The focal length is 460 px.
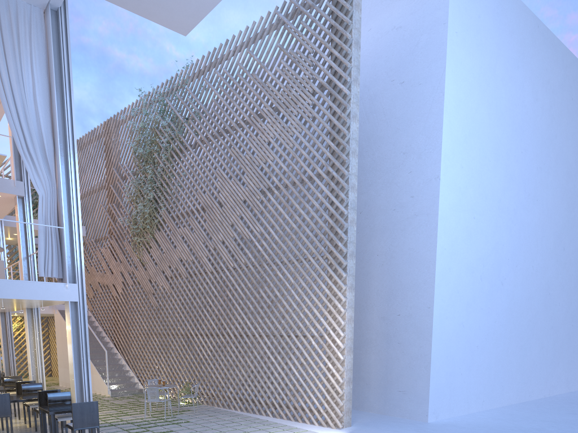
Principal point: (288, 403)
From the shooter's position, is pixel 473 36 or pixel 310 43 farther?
pixel 473 36

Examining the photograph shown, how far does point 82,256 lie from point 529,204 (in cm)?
532

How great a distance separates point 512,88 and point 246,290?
3.80 metres

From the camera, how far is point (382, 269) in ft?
17.2

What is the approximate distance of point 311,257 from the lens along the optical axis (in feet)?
15.1

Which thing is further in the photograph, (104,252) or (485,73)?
(104,252)

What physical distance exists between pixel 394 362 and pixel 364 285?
1.00m

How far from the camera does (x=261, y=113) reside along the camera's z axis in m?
4.84

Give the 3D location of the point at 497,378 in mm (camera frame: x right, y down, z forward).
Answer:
(2628, -316, 5869)

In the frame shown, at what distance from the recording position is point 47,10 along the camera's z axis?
13.2ft

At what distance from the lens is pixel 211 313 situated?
5.77 metres

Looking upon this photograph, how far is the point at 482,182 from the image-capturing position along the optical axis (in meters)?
5.11

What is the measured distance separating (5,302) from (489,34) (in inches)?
224

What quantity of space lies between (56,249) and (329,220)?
257 centimetres

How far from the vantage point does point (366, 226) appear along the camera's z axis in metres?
5.36

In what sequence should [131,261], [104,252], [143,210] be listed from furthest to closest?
[104,252] → [131,261] → [143,210]

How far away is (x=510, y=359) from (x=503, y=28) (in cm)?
367

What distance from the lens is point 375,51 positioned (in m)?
5.03

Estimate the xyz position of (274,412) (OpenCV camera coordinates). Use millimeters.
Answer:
(-167, 105, 5195)

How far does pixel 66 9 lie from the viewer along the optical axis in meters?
4.07

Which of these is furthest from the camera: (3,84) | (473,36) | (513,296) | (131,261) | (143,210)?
(131,261)

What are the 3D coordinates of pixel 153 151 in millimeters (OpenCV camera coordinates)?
(-1828, -3392, 6252)

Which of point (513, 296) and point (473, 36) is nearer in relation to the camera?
point (473, 36)
